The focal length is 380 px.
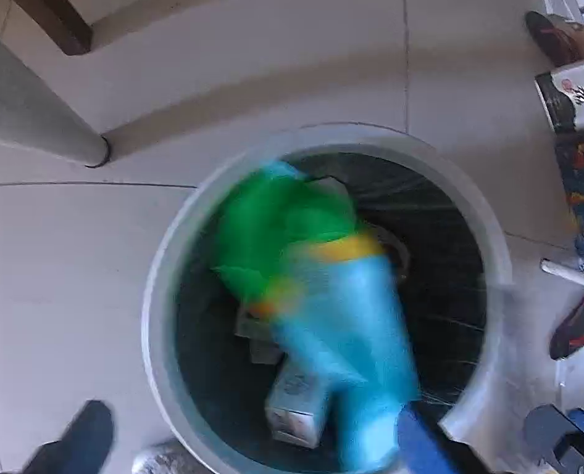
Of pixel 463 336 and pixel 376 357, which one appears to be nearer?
pixel 376 357

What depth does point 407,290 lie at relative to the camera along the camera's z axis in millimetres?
343

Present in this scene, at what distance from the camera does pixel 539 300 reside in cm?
59.6

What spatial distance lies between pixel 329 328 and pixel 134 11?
49.3cm

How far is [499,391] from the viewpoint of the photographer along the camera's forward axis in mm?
585

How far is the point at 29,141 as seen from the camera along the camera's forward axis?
0.224 meters

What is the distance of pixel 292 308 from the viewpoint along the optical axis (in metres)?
0.207

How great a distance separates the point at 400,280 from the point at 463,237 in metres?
0.101

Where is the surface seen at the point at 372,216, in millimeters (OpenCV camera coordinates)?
(72, -19, 334)

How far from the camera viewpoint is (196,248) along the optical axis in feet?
0.696

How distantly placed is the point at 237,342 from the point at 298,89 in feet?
1.095

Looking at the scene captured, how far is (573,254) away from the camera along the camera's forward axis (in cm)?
61.7

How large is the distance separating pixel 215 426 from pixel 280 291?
4.09 inches

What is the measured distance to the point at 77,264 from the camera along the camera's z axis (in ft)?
1.403

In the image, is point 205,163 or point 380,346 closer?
point 380,346

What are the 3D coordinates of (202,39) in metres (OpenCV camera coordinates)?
(-0.111, -0.271, 0.452)

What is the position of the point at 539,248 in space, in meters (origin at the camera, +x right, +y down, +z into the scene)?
(0.455, 0.002, 0.589)

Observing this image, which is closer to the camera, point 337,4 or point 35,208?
point 35,208

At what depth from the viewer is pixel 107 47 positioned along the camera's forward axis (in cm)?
42.4

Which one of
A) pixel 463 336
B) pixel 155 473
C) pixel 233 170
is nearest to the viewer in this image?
pixel 233 170

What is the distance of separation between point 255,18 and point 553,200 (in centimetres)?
59.5

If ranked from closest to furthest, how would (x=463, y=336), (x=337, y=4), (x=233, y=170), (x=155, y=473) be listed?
(x=233, y=170)
(x=463, y=336)
(x=155, y=473)
(x=337, y=4)

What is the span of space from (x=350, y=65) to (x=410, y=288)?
0.332 metres
